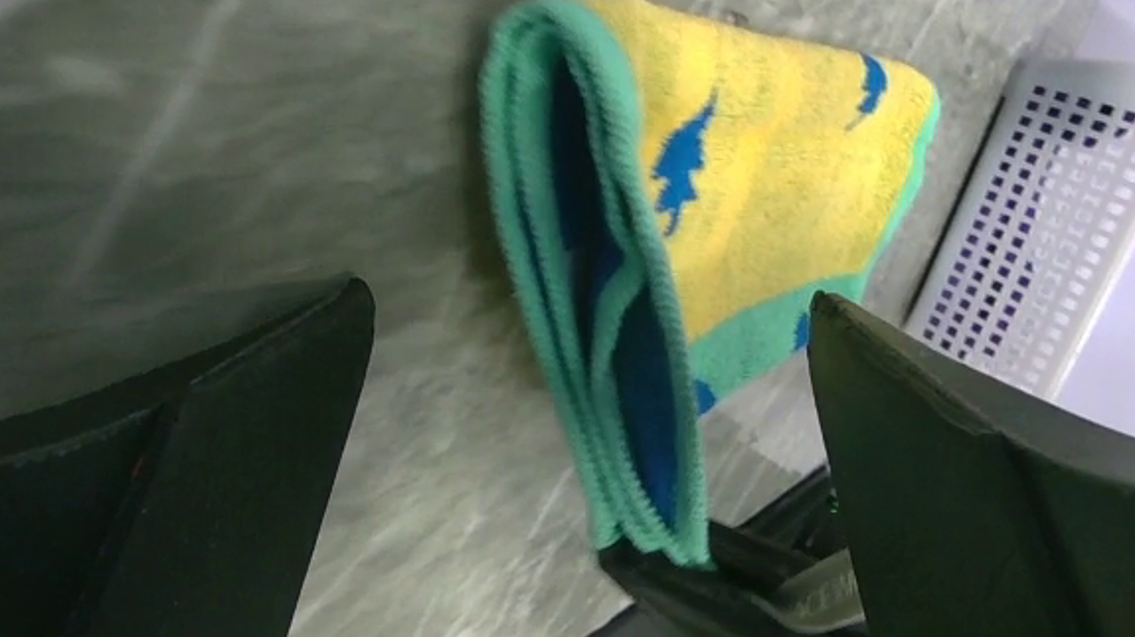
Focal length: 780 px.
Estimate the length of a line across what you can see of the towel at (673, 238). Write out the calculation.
Actual size ≈ 12.1 cm
Opposite edges: (597, 544), (726, 26)
Apparent size = sqrt((726 - 597)^2 + (544 - 26)^2) = 534 px
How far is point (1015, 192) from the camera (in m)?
0.495
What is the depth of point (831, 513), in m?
0.535
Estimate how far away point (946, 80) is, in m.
0.398
